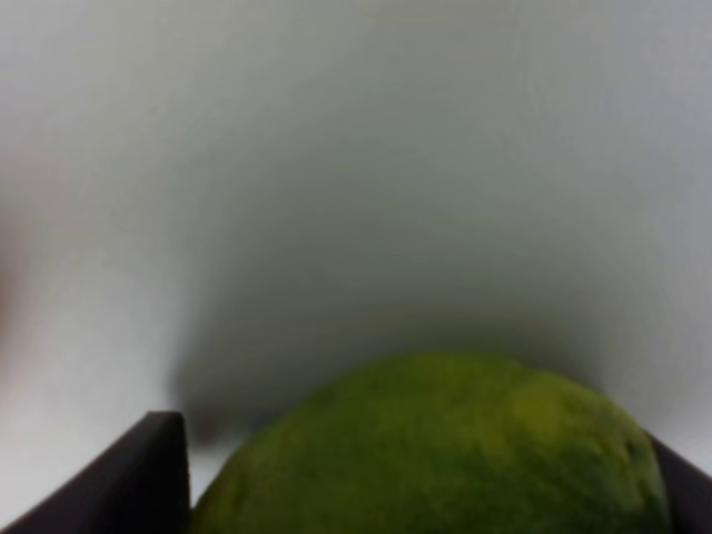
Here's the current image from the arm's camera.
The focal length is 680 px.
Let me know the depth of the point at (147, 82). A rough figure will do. About 11 cm from the camera.
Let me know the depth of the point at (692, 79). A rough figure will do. About 10 cm from the camera.
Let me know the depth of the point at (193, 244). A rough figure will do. About 12 cm from the camera.
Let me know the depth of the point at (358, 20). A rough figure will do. About 10 cm from the camera.
